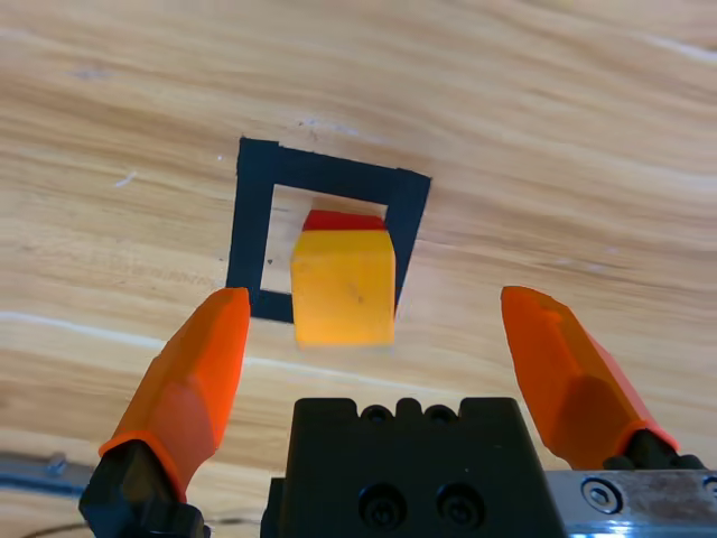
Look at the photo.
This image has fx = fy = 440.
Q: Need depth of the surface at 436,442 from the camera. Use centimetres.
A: 7.4 centimetres.
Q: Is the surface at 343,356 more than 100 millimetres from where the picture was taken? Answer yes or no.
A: Yes.
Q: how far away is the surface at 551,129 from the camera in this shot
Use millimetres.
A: 225 millimetres.
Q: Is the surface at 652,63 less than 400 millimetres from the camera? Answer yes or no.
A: Yes.
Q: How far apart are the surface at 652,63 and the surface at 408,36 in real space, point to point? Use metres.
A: 0.121 metres.
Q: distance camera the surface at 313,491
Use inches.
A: 2.6 inches.
